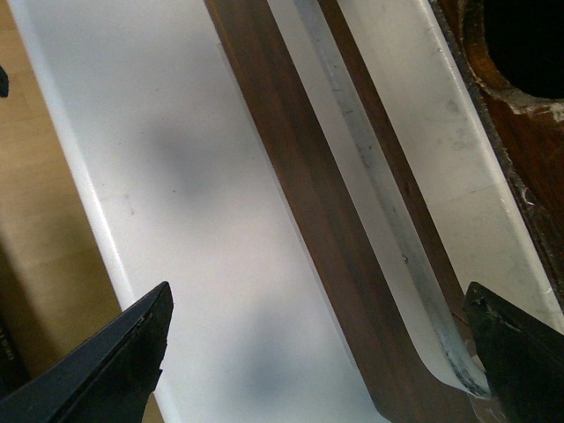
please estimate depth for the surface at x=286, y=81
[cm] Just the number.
19.7
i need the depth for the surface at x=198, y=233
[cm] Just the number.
23.5
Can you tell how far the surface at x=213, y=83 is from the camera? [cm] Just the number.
25.8
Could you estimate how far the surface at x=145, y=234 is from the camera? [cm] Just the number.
22.5
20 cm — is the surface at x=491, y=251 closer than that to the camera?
Yes.
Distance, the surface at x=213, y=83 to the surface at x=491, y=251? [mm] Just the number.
220
